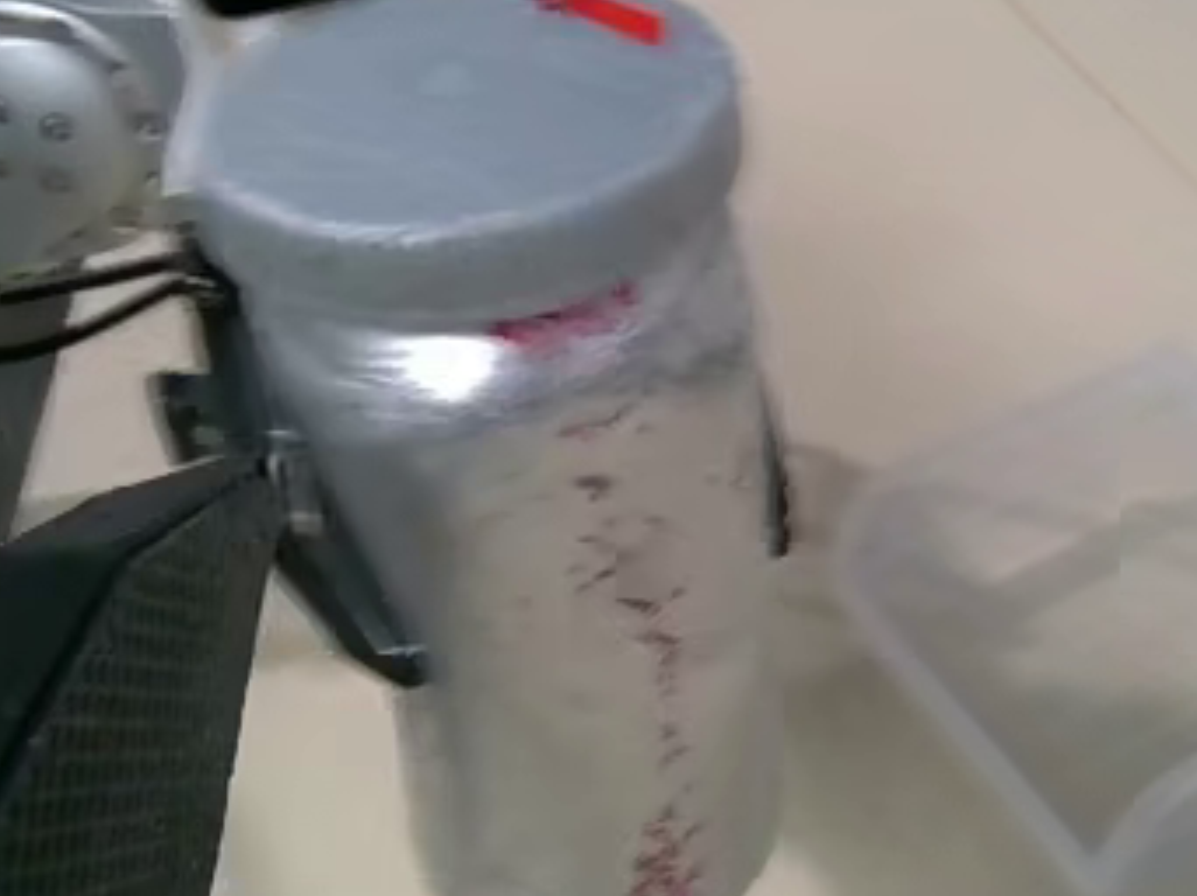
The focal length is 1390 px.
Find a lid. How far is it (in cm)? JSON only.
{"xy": [474, 145], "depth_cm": 11.6}
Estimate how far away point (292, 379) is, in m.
0.123
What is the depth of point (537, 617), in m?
0.131
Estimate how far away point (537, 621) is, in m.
0.131
